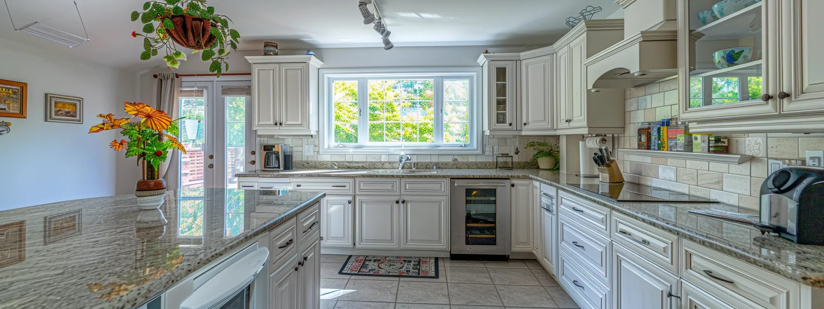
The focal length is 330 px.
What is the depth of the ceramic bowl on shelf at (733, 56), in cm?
136.5
